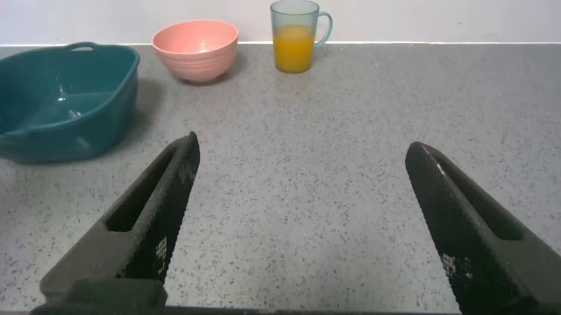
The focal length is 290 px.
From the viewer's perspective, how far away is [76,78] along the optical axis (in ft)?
1.513

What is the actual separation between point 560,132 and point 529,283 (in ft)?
1.622

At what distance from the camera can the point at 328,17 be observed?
0.557 m

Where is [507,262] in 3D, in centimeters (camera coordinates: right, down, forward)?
(5.6, 2.5, 6.9)

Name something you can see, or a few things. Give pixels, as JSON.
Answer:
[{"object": "pink bowl", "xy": [195, 48]}]

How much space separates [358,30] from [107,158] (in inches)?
21.57

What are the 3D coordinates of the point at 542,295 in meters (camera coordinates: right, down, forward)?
(0.056, 0.029, 0.060)

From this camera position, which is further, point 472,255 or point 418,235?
point 418,235

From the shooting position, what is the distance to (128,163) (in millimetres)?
374

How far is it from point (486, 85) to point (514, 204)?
27.8 centimetres

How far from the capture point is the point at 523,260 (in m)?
0.069

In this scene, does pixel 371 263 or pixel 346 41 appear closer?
pixel 371 263

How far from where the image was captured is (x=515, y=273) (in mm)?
66

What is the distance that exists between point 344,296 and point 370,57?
49.1 cm

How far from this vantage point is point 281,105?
46.4 centimetres

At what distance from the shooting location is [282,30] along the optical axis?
483mm

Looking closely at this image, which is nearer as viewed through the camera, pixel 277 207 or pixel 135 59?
pixel 277 207

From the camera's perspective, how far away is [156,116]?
0.447m
